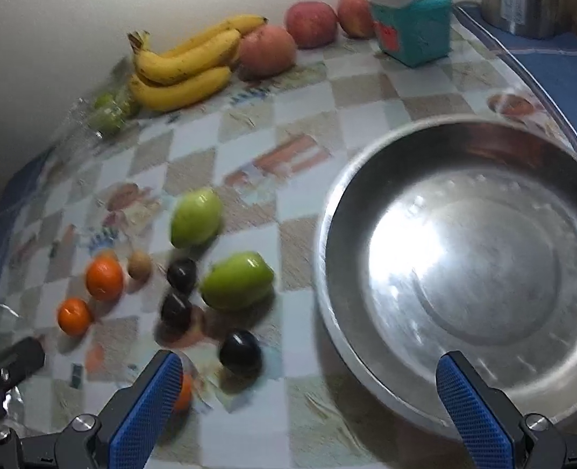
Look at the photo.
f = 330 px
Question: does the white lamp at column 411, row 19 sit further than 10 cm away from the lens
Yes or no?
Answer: yes

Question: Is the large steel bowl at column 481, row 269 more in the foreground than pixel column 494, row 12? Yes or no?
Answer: yes

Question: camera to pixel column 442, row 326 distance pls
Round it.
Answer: 19 cm from the camera.

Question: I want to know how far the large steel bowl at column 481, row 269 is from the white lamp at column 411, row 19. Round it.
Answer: That's roughly 27 cm.

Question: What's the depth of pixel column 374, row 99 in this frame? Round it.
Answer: I'd estimate 32 cm.

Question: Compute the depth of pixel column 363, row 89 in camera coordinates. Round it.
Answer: Approximately 33 cm.

